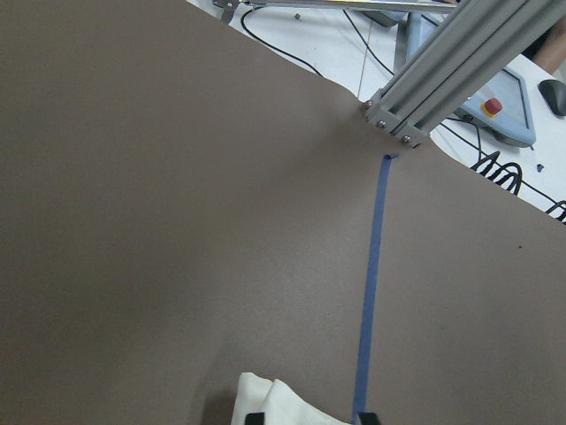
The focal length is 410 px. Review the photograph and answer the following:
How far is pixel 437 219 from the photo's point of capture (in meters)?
0.413

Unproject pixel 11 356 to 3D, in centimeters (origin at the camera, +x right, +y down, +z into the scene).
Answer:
(-13.8, 7.2, 20.8)

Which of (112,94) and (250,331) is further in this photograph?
(112,94)

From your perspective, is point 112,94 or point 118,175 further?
point 112,94

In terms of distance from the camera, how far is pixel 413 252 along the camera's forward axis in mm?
375

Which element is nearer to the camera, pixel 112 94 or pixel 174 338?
pixel 174 338

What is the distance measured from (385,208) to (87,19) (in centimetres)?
30.3

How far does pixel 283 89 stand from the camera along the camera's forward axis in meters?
0.403

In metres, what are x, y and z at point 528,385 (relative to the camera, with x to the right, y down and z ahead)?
(0.216, 0.150, 0.360)

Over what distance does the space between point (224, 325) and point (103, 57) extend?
0.228 metres

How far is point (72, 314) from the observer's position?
0.751 feet

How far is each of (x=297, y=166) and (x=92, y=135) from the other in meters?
0.164

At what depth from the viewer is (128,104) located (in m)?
0.314

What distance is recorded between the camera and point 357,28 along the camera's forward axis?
746mm

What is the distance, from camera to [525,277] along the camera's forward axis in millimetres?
434

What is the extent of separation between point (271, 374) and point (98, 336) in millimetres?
106

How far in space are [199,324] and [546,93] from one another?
108.4cm

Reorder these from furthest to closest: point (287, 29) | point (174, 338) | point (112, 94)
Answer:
point (287, 29) > point (112, 94) > point (174, 338)

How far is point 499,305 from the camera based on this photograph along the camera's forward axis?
1.292ft

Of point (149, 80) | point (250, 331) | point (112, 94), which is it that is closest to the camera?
point (250, 331)

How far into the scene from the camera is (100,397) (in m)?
0.217

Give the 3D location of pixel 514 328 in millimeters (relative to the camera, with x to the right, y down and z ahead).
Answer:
(218, 107, 388)

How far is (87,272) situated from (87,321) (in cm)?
3.0
